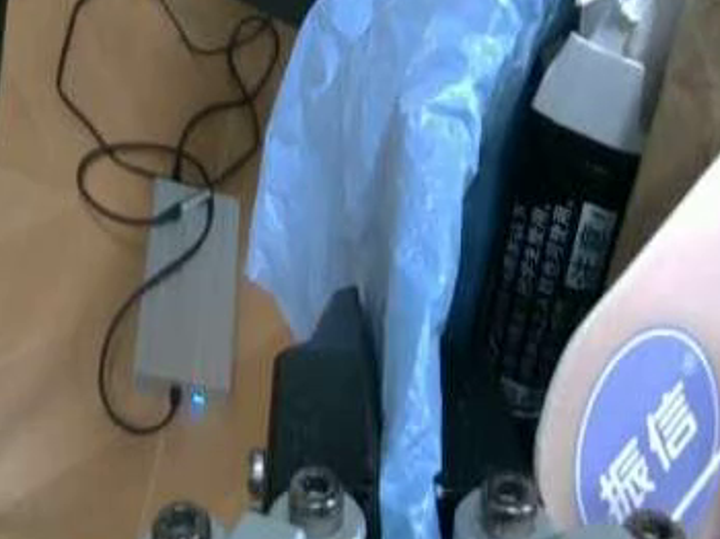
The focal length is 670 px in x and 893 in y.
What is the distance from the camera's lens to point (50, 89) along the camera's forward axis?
104.9cm

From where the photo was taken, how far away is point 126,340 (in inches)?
37.01

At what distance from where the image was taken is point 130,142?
3.515 feet

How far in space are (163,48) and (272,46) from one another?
208 millimetres

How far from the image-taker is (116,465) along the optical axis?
0.872m

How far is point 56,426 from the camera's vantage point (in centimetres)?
85.9

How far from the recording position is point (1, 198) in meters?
0.947

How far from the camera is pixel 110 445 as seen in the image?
2.880 feet

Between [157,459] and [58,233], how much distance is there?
0.296 m

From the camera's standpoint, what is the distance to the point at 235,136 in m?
1.162

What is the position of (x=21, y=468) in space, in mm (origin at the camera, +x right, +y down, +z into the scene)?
(-435, 191, 823)

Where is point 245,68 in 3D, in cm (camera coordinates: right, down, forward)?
(-20.8, -27.2, 123.0)

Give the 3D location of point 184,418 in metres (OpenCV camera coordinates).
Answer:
(-0.250, 0.160, 0.933)

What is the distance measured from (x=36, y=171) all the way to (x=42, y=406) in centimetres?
28.4

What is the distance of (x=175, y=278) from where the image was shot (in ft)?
3.181
